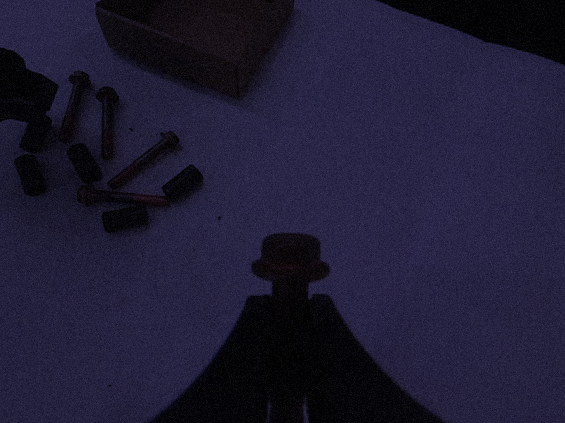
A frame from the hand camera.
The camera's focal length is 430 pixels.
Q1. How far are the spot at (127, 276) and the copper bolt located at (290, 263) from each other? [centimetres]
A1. Best guess: 29.0 cm.

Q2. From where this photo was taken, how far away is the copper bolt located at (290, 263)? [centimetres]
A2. The depth is 10.0 cm.

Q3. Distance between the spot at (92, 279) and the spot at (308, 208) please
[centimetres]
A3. I get 18.9 cm.

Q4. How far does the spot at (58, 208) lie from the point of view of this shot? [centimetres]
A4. Roughly 37.3 cm from the viewpoint.

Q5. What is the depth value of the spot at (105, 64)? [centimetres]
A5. Close to 44.0 cm.

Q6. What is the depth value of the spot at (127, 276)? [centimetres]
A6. The camera is 35.3 cm from the spot at (127, 276).

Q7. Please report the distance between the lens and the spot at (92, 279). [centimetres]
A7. Depth: 35.1 cm.

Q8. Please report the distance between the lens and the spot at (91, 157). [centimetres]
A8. The camera is 38.4 cm from the spot at (91, 157).

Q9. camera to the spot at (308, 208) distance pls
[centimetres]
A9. Its depth is about 39.0 cm.

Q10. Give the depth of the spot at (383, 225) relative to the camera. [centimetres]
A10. Maybe 38.8 cm.

